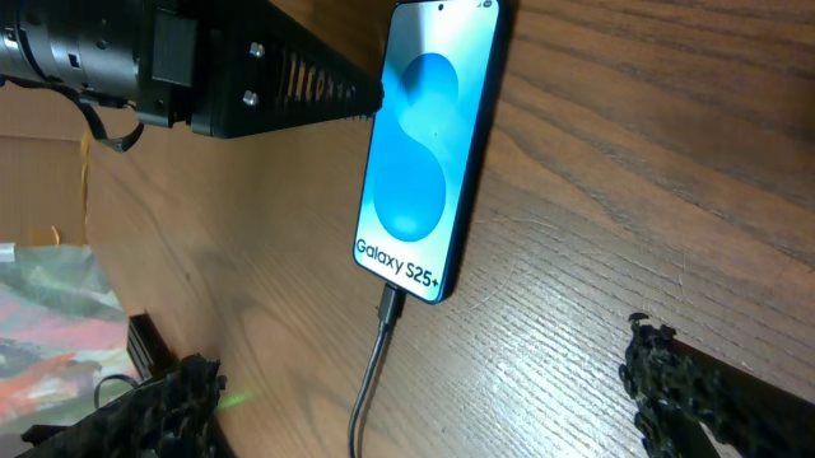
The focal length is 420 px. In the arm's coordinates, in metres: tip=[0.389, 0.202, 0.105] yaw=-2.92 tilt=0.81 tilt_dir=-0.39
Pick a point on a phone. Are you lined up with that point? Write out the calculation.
Phone: at (446, 52)
Spot straight below the gripper: (574, 307)
Error right in the picture ≈ -0.058 m
Error up in the picture ≈ 0.123 m
Picture right, in the arm's axes = (cos(yaw), sin(yaw)) = (cos(-2.92), sin(-2.92)) = (-0.976, -0.220)
Picture up, in the arm's axes = (-sin(yaw), cos(yaw)) = (0.220, -0.976)
Move = error right · picture right + error up · picture up = -0.058 · (-0.976, -0.220) + 0.123 · (0.220, -0.976) = (0.084, -0.107) m
New position = tip + move = (0.389, 0.202) + (0.084, -0.107) = (0.473, 0.095) m
Distance to move = √(0.084² + (-0.107)²) = 0.136 m
Lined up (within 0.02 m)? 0.136 ≥ 0.02, so no
